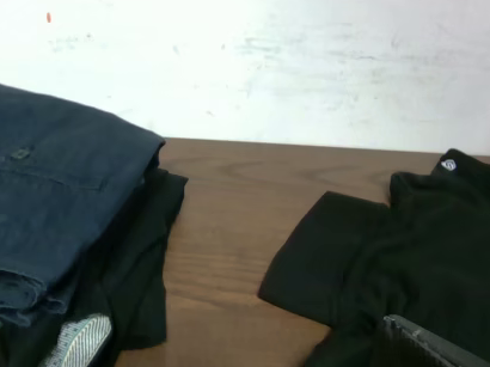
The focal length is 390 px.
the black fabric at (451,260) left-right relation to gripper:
right
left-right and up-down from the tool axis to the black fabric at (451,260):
right 25.4 centimetres and down 14.6 centimetres
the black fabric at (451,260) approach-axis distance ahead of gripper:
24.3 centimetres
